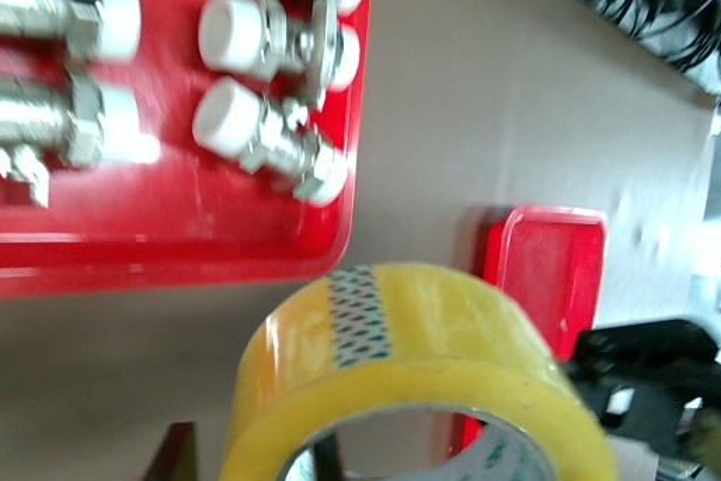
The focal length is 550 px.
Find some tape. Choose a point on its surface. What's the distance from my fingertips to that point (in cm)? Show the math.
Where the fingertips would meet: pixel (252, 452), depth ~ 16.4 cm
Tape: pixel (386, 338), depth ~ 12.4 cm
Forward = object depth - fingertip depth = 12.4 - 16.4 = -4.0 cm
Right of the fingertips ~ 3.3 cm
Down from the fingertips ~ -4.1 cm
Total distance = sqrt(forward**2 + right**2 + down**2) = sqrt((-4.0)**2 + 3.3**2 + (-4.1)**2) = 6.6 cm
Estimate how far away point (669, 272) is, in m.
1.035
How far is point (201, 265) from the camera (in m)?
0.334
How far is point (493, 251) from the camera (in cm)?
58.5
